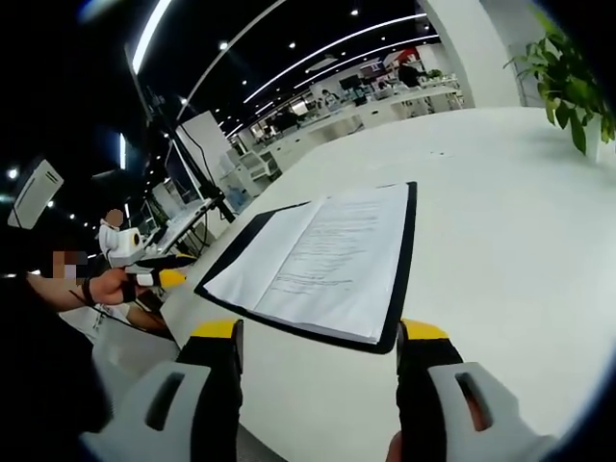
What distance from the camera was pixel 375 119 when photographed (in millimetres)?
2004

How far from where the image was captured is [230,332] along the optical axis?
75 millimetres

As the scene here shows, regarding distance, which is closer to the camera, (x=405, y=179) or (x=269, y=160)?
(x=405, y=179)

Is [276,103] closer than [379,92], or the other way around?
[379,92]

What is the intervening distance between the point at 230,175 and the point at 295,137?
196.5cm

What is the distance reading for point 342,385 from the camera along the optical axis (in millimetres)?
150

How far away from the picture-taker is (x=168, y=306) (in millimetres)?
449

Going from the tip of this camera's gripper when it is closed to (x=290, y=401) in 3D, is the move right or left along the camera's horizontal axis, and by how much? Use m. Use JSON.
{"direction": "left", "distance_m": 0.030}

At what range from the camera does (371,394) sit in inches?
5.20

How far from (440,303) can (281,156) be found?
3049 millimetres

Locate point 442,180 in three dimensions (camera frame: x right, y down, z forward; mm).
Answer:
(238, -103, 319)

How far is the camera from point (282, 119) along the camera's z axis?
4445 millimetres

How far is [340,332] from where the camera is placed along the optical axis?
19.0 centimetres

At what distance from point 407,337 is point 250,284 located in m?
0.312

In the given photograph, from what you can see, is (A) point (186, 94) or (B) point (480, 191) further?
(A) point (186, 94)

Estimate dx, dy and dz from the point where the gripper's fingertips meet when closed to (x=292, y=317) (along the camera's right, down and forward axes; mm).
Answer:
(-33, 38, 107)

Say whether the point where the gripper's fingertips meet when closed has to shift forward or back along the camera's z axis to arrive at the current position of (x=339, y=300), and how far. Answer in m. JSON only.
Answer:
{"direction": "forward", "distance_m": 0.095}

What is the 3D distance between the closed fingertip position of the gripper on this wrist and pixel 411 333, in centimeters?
6.8

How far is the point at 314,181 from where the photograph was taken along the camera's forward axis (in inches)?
25.04

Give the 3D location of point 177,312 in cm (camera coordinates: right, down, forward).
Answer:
(-34.9, 19.6, 40.0)

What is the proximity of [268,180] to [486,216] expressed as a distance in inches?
140.79

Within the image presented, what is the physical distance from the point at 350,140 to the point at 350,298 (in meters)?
0.905

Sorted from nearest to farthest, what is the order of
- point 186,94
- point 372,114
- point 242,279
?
point 242,279, point 372,114, point 186,94

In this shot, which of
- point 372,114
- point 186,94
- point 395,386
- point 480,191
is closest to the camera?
point 395,386

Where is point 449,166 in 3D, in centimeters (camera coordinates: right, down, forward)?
(28.2, -14.3, 34.1)

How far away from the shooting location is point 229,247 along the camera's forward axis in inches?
21.40

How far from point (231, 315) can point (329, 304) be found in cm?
18.8
